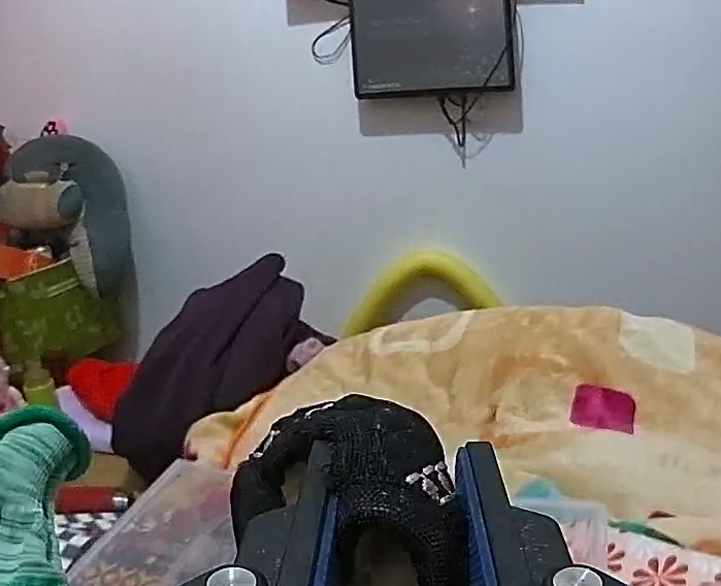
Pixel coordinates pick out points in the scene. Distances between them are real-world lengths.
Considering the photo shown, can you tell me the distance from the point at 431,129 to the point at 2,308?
121.5cm

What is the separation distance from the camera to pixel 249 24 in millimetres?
1618

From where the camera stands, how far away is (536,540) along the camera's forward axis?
0.281 ft

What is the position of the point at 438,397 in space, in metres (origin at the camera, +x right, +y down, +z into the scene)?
(0.104, 0.140, 0.843)

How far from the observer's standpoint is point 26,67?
1838 millimetres

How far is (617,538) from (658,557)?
4.6 cm

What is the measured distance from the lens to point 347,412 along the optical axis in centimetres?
12.0

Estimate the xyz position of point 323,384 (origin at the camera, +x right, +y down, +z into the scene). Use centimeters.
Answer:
(-5.4, 13.2, 91.9)

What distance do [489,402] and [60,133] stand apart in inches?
66.11

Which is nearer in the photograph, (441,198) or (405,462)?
(405,462)

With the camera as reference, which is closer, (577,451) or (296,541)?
(296,541)

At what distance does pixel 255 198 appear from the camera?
5.763 feet

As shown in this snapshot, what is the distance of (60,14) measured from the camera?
5.754ft

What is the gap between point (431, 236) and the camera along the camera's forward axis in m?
1.656

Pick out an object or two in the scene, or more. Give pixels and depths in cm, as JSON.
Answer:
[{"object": "glove", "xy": [1, 543], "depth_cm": 17.0}]

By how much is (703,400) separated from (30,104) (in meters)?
2.072

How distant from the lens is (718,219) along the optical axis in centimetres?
143.1
